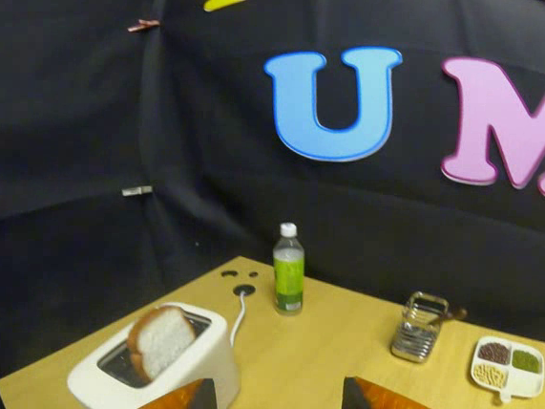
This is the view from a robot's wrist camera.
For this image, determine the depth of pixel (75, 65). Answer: 731mm, roughly.
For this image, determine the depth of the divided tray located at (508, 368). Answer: 344mm, roughly.
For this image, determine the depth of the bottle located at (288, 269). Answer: 591mm, roughly.
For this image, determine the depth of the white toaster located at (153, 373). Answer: 248mm, roughly.
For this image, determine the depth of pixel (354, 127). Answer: 646mm, roughly.
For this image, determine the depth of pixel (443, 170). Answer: 558mm, roughly.
